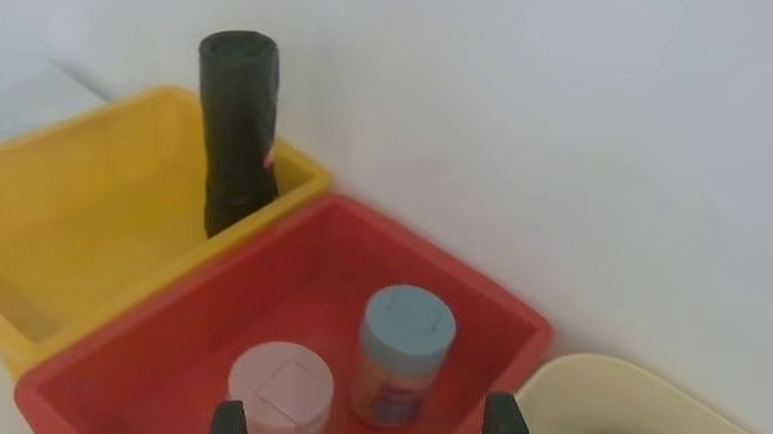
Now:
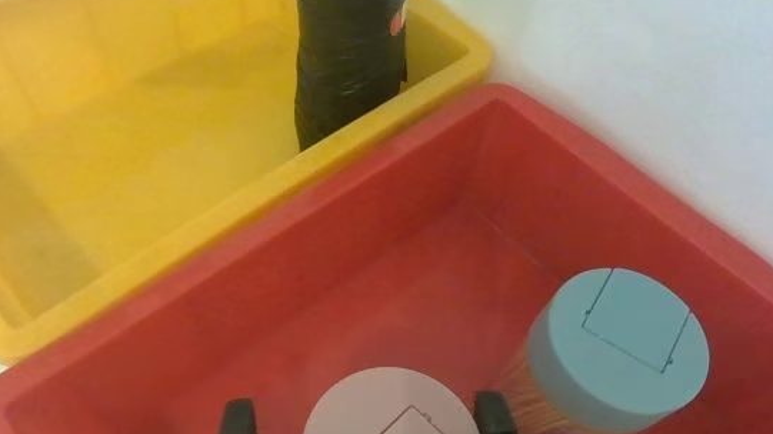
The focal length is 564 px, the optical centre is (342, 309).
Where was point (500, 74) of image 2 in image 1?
[336, 189]
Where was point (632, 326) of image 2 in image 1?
[412, 311]
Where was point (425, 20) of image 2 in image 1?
[285, 159]
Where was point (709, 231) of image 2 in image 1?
[461, 267]
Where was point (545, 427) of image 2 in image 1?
[377, 382]
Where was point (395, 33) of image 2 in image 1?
[266, 166]
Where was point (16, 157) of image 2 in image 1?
out of view
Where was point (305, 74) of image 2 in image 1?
[211, 192]
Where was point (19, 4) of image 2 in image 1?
[6, 155]
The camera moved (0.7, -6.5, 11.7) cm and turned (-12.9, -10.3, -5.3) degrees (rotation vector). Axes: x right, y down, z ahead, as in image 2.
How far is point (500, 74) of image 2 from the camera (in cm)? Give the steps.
In image 1: (336, 189)
Lens distortion: small
Corrected for the turn = (336, 189) rotated by (12.9, 10.3, 5.3) degrees = (461, 48)
Parallax in x = 461 - 500 = -39 px
Pixels from centre = 461 - 342 = 119 px
Depth = (focal length * move right - pixels from centre * move ahead) / parallax = (564 * 0.7 - 119 * 11.7) / (-39) = (394.8 - 1392.3) / (-39) = -997.5 / (-39) = 25.6 cm
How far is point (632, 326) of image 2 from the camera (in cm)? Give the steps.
In image 1: (412, 311)
Lens distortion: small
Corrected for the turn = (412, 311) rotated by (12.9, 10.3, 5.3) degrees = (527, 191)
Parallax in y = 191 - 326 = -135 px
Pixels from centre = 191 - 309 = -118 px
Depth = (focal length * move down - pixels from centre * move ahead) / parallax = (564 * (-6.5) - (-118) * 11.7) / (-135) = (-3666 - (-1380.6)) / (-135) = -2285.4 / (-135) = 16.9 cm
